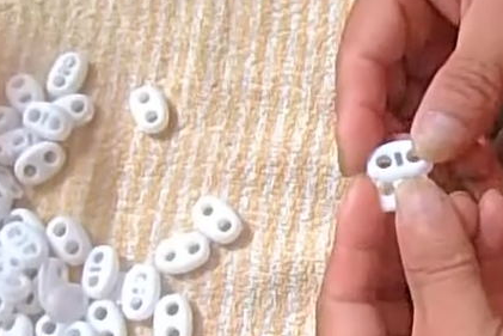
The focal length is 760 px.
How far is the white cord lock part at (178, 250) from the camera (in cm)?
31.0
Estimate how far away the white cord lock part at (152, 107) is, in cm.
33.3
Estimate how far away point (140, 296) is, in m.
0.305
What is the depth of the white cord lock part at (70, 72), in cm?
34.2
